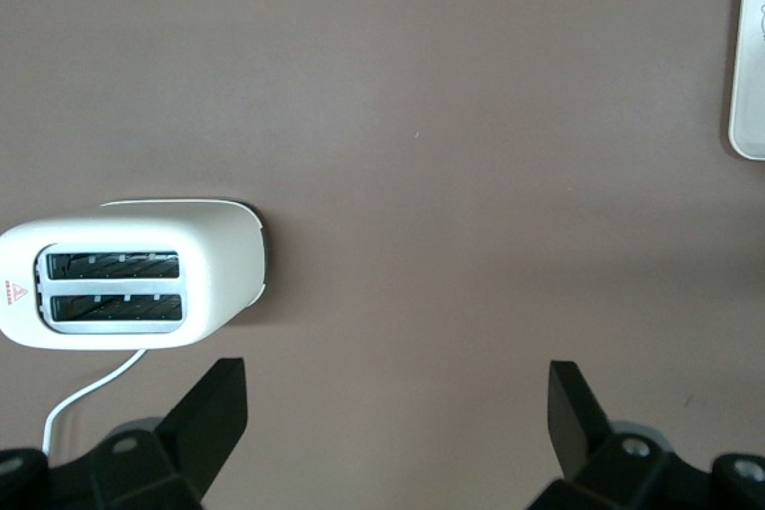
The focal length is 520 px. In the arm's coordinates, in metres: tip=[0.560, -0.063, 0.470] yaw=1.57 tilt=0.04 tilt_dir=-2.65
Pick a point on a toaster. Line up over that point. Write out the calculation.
Toaster: pixel (125, 279)
Going straight down, the gripper lands at: (428, 227)
Offset right in the picture ≈ -0.291 m
Offset up in the picture ≈ -0.030 m
Picture right, in the arm's axes = (cos(yaw), sin(yaw)) = (cos(1.57), sin(1.57)) = (0.001, 1.000)
Picture up, in the arm's axes = (-sin(yaw), cos(yaw)) = (-1.000, 0.001)
Move = offset right * picture right + offset up * picture up = -0.291 * (0.001, 1.000) + (-0.030) * (-1.000, 0.001) = (0.030, -0.291) m
Target = tip + move = (0.560, -0.063) + (0.030, -0.291) = (0.590, -0.354) m
Length of the move = sqrt(0.030^2 + (-0.291)^2) = 0.293 m
Lined up before the move (within 0.02 m)? 0.293 >= 0.02, so no
